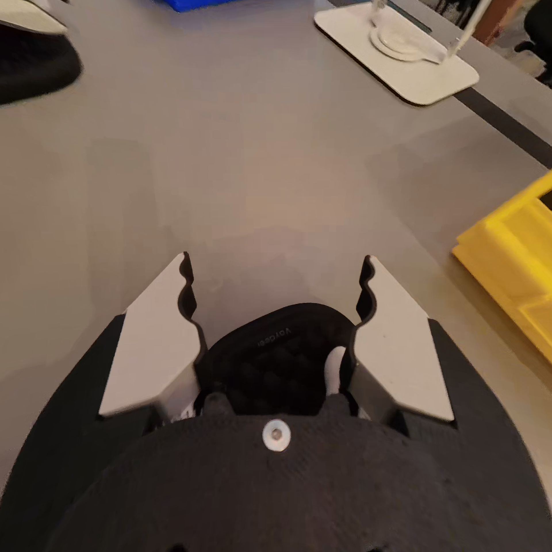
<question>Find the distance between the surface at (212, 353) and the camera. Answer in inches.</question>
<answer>Approximately 5.7 inches.</answer>
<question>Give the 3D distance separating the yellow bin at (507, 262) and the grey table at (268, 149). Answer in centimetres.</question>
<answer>Around 22.7 centimetres, point to point.</answer>
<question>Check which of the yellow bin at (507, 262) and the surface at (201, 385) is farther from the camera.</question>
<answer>The yellow bin at (507, 262), by depth.</answer>
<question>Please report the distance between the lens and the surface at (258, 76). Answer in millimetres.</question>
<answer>Roughly 284 millimetres from the viewpoint.</answer>
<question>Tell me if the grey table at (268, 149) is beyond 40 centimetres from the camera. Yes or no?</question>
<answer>no</answer>
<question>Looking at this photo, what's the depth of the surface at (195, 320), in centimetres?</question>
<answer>Roughly 16.9 centimetres.</answer>
